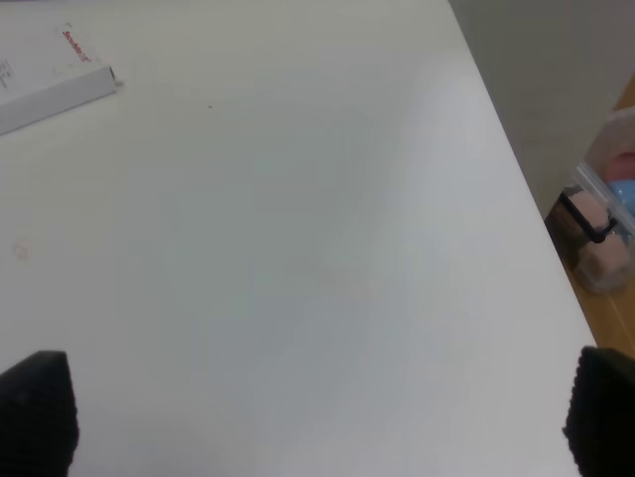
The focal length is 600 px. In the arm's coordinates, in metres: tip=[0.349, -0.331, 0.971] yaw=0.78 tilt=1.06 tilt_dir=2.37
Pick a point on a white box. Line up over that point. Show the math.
White box: at (39, 76)
Where the gripper would land: below the picture
Error right in the picture ≈ -0.208 m
Error up in the picture ≈ 0.316 m
Picture right, in the arm's axes = (cos(yaw), sin(yaw)) = (cos(0.78), sin(0.78)) = (0.711, 0.703)
Picture up, in the arm's axes = (-sin(yaw), cos(yaw)) = (-0.703, 0.711)
Move = error right × picture right + error up × picture up = -0.208 × (0.711, 0.703) + 0.316 × (-0.703, 0.711) = (-0.370, 0.078) m
New position = tip + move = (0.349, -0.331) + (-0.370, 0.078) = (-0.021, -0.253) m
Distance to move = √((-0.370)² + 0.078²) = 0.378 m
Lined up already (within 0.02 m)? 0.378 ≥ 0.02, so no
